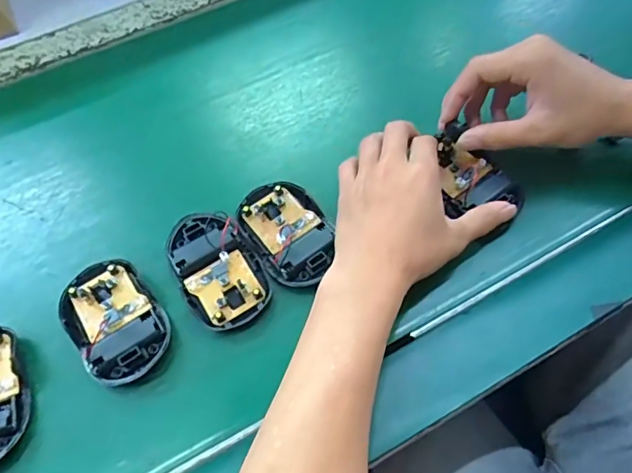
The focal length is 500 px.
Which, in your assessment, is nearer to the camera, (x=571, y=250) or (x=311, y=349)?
(x=311, y=349)

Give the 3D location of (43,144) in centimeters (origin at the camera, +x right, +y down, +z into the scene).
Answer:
(-23.8, -8.1, 46.2)

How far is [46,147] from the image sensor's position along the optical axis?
0.460 metres

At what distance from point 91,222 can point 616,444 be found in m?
0.497

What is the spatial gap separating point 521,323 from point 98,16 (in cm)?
51.1

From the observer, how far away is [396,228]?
313mm

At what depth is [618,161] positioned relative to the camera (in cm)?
39.8

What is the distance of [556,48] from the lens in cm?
33.8

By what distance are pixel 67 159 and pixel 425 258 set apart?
1.071ft

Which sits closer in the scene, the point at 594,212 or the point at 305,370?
the point at 305,370

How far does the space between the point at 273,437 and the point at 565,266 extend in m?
0.237

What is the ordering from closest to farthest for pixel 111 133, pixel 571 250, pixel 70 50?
pixel 571 250, pixel 111 133, pixel 70 50

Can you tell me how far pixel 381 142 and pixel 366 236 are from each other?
0.298ft

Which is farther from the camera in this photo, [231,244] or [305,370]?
[231,244]

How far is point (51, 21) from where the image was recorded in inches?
21.49

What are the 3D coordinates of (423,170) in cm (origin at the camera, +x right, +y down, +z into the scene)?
(7.2, -4.4, 32.8)

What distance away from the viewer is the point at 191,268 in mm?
377

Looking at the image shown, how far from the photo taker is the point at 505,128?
35.4 centimetres

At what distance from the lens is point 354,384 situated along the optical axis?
28.3 centimetres

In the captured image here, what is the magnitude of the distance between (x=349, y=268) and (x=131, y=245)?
0.679 feet

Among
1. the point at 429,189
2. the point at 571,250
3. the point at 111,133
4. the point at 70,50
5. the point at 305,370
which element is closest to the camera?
the point at 305,370

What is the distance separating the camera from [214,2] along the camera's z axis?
0.544 metres

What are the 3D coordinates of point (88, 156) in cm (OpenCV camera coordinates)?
(-20.0, -7.1, 46.0)
